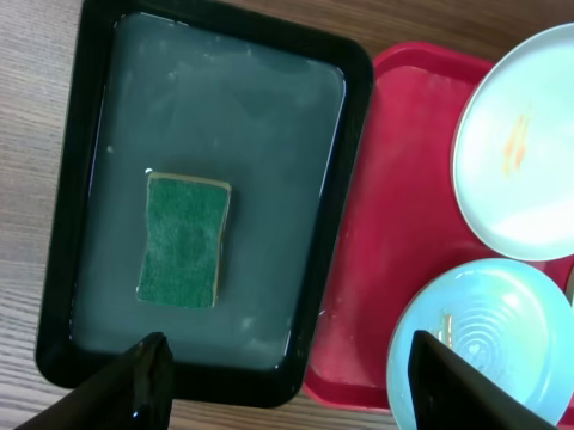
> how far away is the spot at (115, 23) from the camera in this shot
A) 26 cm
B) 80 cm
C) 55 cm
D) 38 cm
A) 26 cm
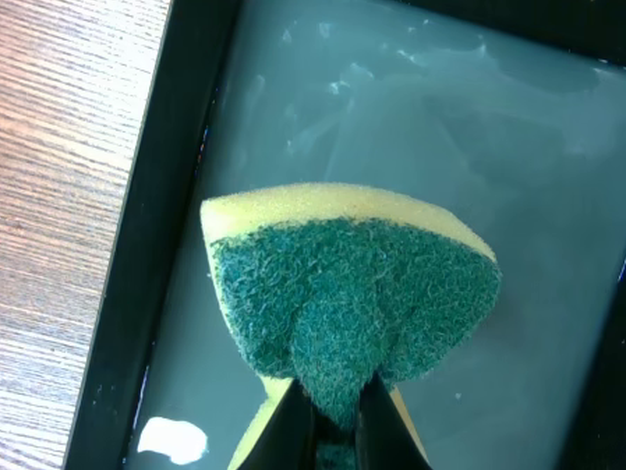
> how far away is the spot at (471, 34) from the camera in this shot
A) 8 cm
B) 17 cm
B) 17 cm
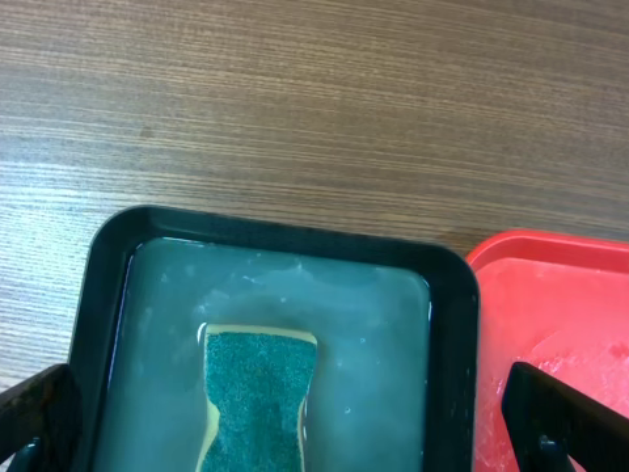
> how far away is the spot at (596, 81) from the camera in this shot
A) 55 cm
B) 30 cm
B) 30 cm
